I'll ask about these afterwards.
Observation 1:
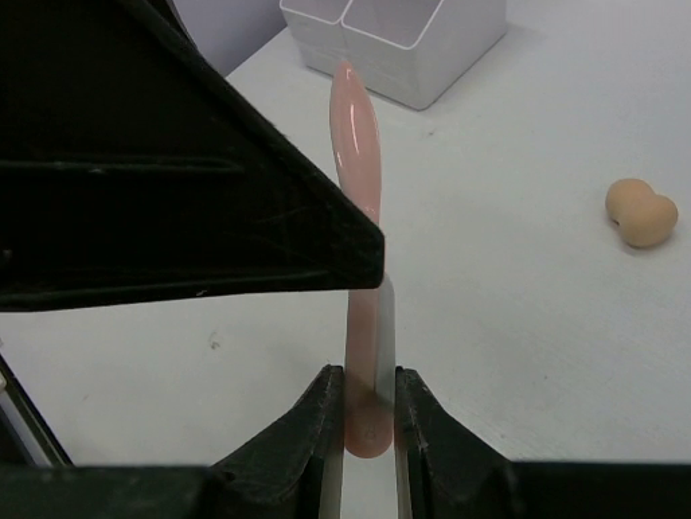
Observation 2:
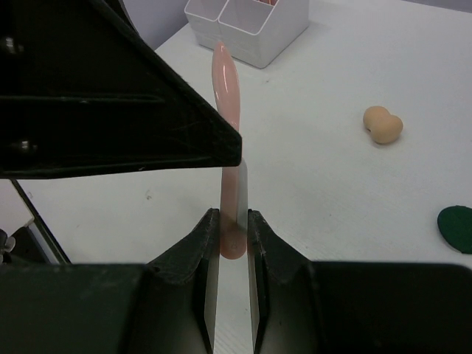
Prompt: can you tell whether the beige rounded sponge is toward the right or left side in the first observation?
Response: Right.

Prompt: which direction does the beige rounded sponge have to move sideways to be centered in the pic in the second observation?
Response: Left.

